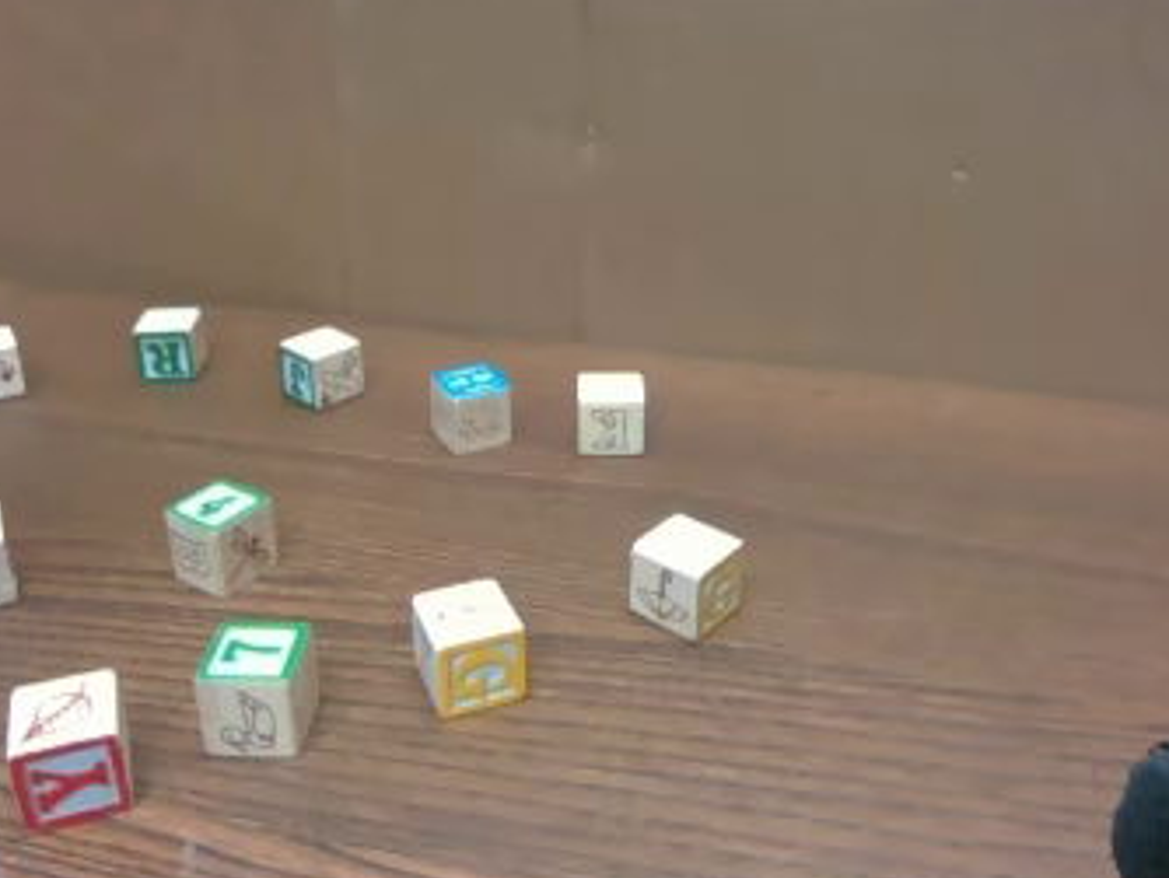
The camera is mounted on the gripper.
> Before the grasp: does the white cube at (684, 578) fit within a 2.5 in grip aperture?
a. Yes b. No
a
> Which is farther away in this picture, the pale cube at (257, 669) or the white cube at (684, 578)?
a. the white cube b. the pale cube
a
